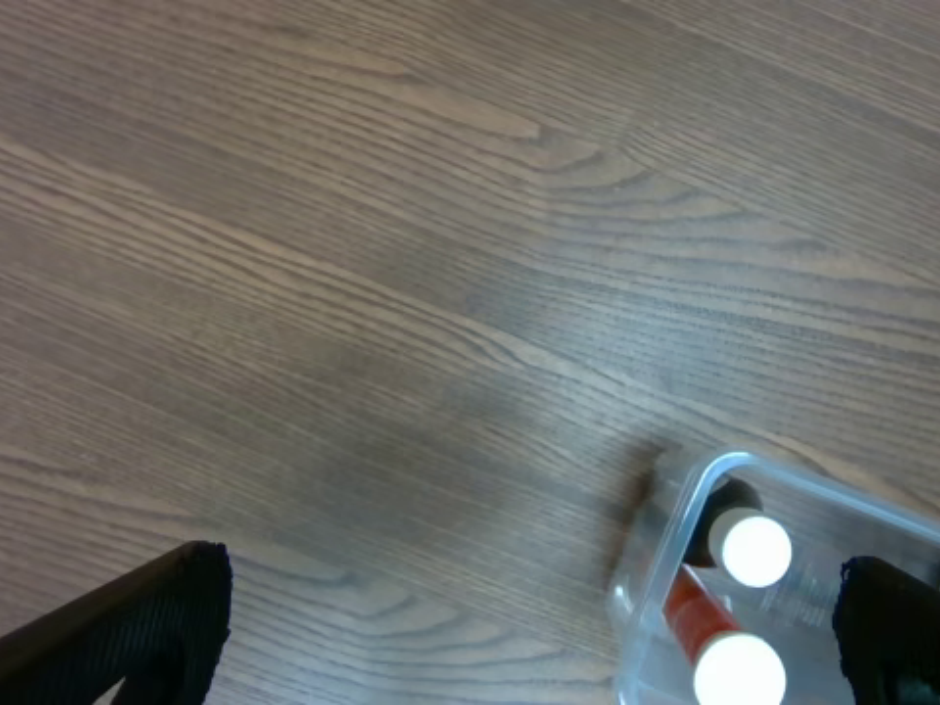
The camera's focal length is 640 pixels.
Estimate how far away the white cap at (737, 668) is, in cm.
24.0
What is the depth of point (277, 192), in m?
0.365
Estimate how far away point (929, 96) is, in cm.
39.1
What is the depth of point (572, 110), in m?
0.377
